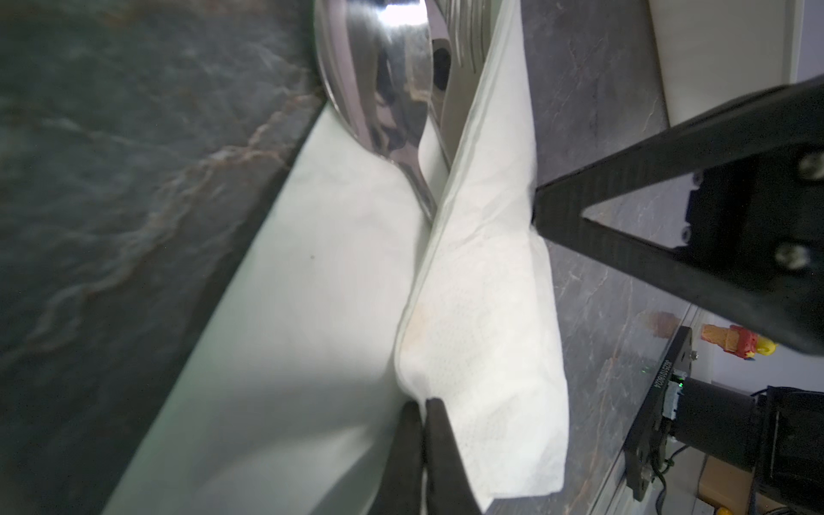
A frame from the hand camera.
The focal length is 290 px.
> Estimate the sideways and vertical offset of the spoon from the gripper's line of sight. Round it.
1 centimeter to the left and 10 centimeters up.
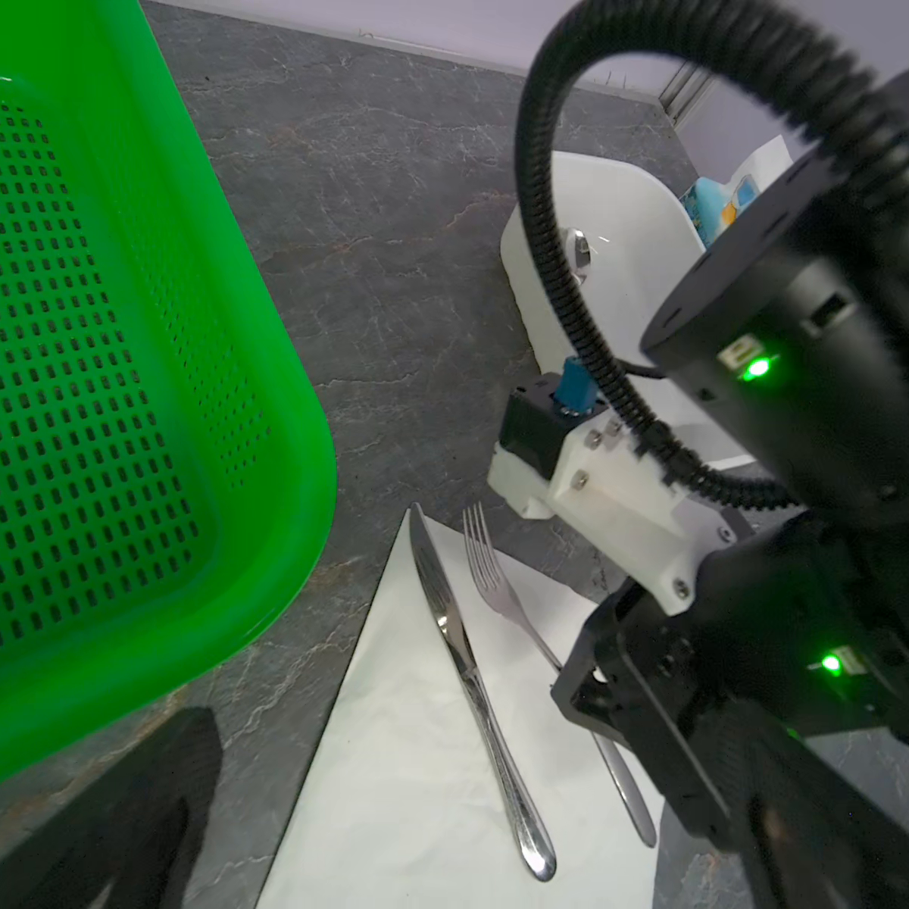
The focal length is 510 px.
> Estimate the sideways and vertical offset of the napkin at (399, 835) from the gripper's line of sight. Round it.
2 centimeters to the left and 17 centimeters down.
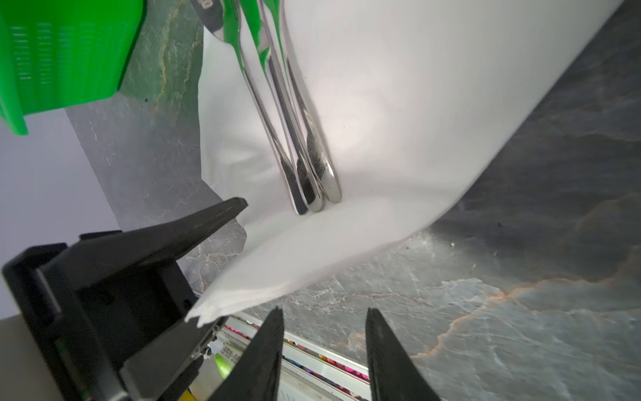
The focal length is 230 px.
> Estimate the sideways and vertical offset of the green basket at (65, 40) from the gripper's line of sight. Round it.
20 centimeters to the left and 11 centimeters up.
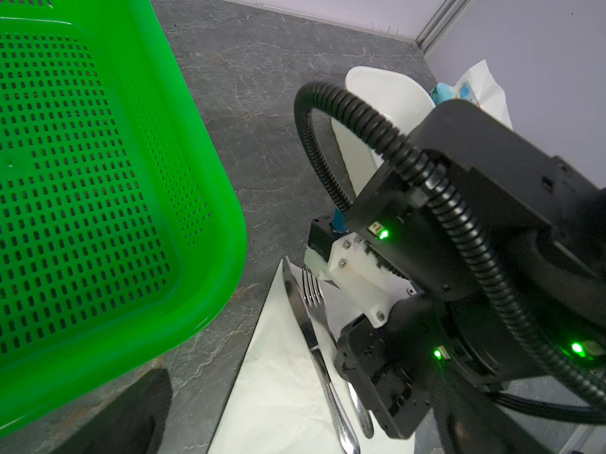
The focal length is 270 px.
> Estimate the sideways and vertical offset of the knife at (346, 436) from the gripper's line of sight. Round it.
5 centimeters to the right and 19 centimeters down.
